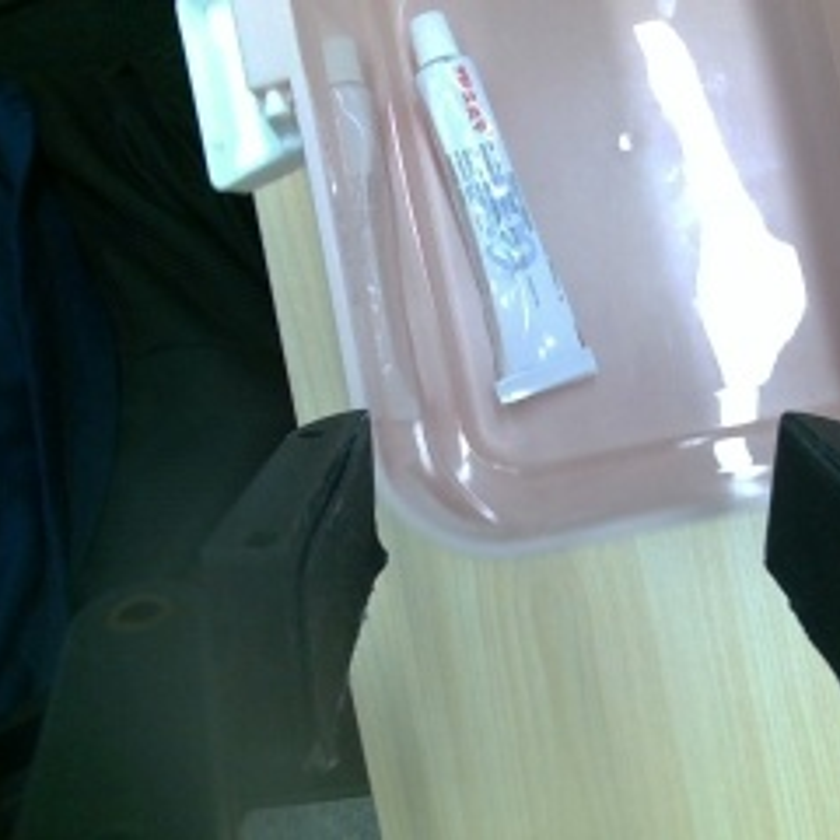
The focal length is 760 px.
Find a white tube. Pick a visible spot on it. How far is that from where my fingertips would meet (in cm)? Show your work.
Where the fingertips would meet: pixel (566, 463), depth ~ 11.2 cm
White tube: pixel (502, 225), depth ~ 24.4 cm
Ahead = object depth - fingertip depth = 24.4 - 11.2 = 13.2 cm
Right of the fingertips ~ -1.0 cm
Down from the fingertips ~ -6.8 cm
Distance = sqrt(ahead**2 + right**2 + down**2) = sqrt(13.2**2 + (-1.0)**2 + (-6.8)**2) = 14.9 cm
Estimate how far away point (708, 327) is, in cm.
25.6
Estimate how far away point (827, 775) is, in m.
0.258
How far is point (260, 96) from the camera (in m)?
0.141
